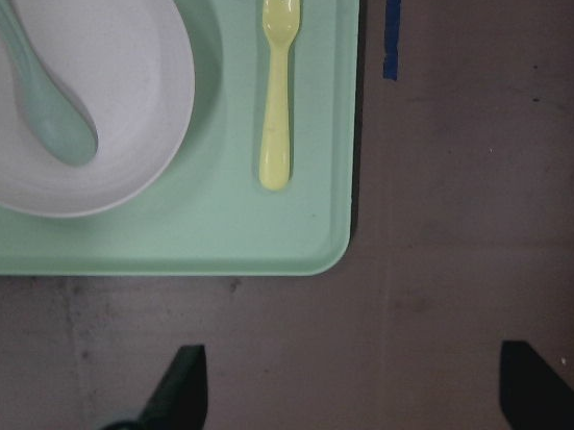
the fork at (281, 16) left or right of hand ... left
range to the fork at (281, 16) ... 327 millimeters
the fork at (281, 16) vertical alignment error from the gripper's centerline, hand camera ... 152 millimeters up
